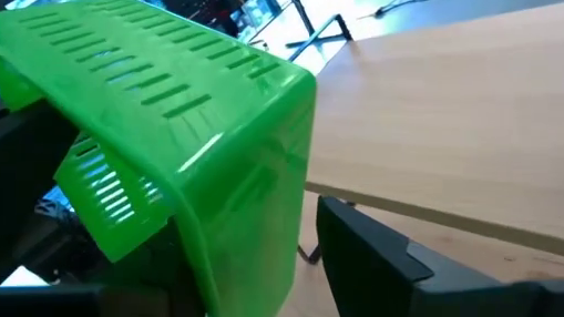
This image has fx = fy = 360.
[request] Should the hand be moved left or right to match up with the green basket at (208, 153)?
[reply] left
